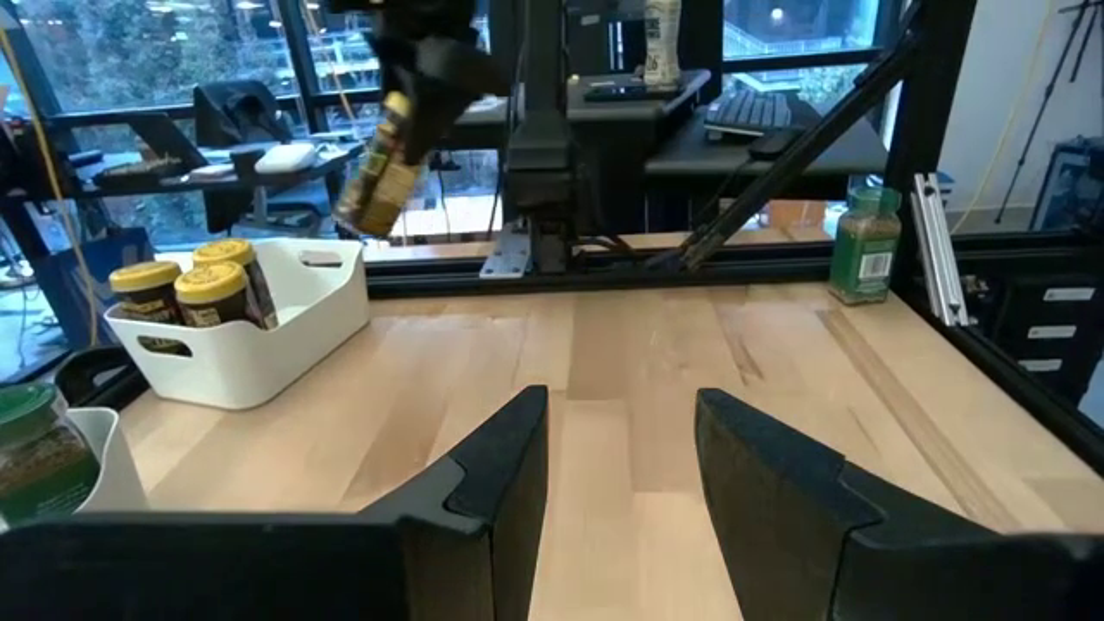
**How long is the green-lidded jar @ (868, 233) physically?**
108 mm

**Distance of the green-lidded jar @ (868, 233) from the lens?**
516 mm

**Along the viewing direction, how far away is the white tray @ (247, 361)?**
442 mm

